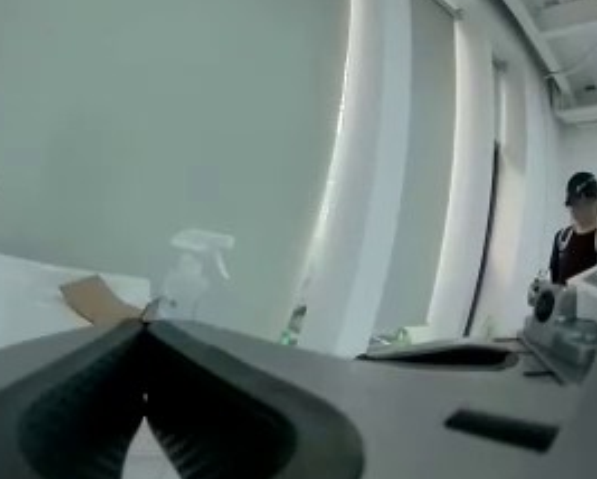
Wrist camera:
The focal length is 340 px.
In camera coordinates, pixel (25, 23) has a depth of sixty-one centimetres.
Looking through the camera, pixel (414, 231) is about one hundred ninety-seven centimetres away.
The range from the camera to pixel (430, 204) is two hundred five centimetres.
